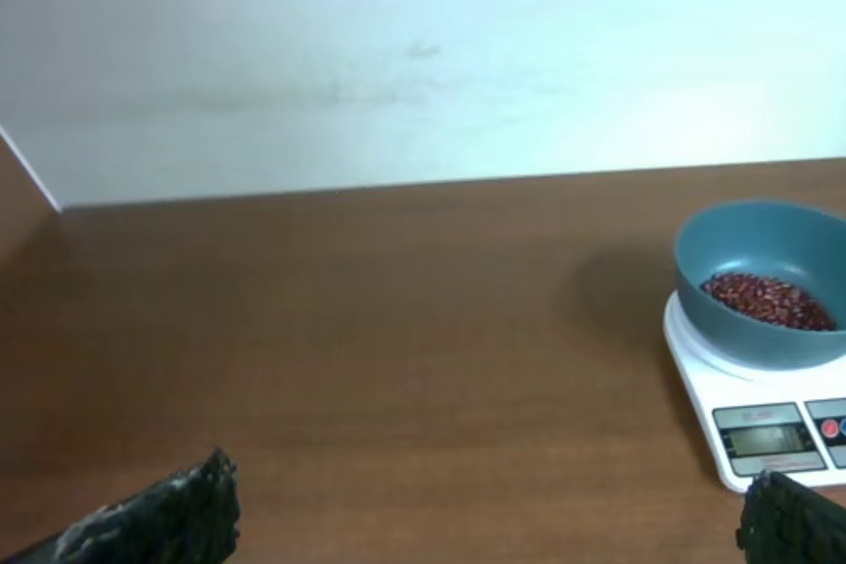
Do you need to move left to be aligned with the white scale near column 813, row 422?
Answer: no
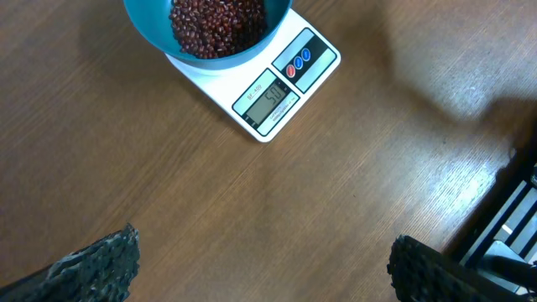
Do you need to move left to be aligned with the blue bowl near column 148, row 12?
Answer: yes
